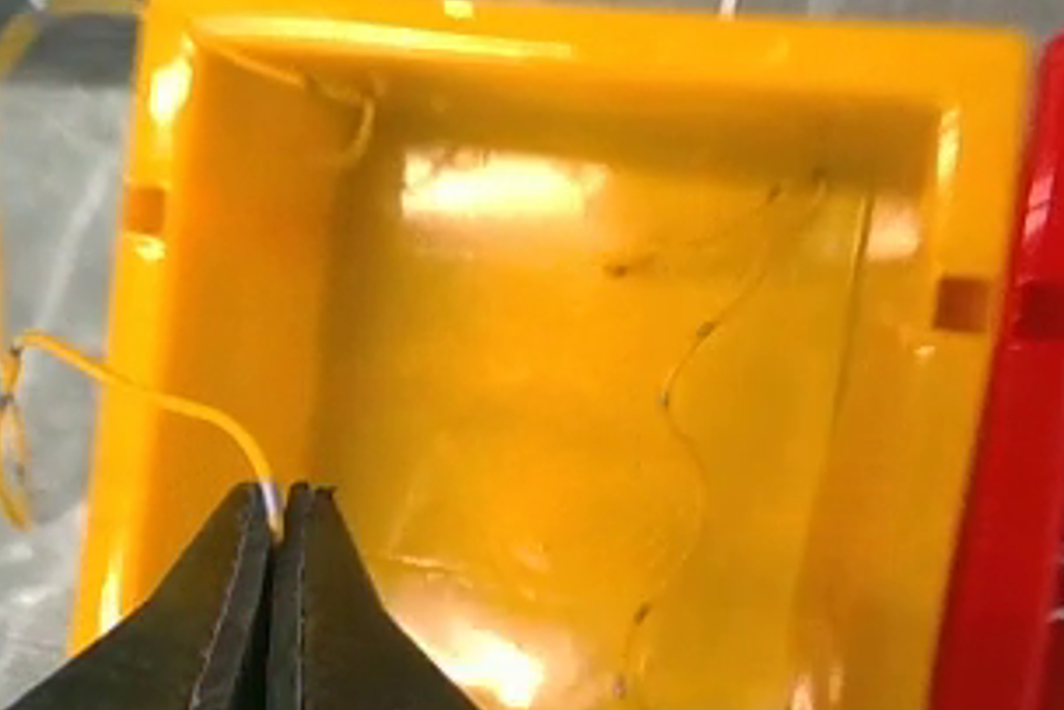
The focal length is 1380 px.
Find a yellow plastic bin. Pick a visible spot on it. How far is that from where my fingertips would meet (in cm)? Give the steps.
Where the fingertips would meet: at (281, 513), depth ≈ 14.9 cm
Yellow plastic bin: at (610, 299), depth ≈ 26.0 cm
Forward = object depth − fingertip depth = 26.0 − 14.9 = 11.1 cm
Right of the fingertips ≈ 5.8 cm
Down from the fingertips ≈ -2.7 cm
Distance = √(forward² + right² + down²) = √(11.1² + 5.8² + (-2.7)²) = 12.8 cm
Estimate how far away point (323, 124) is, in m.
0.257
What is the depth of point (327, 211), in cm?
26.8
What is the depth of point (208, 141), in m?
0.204
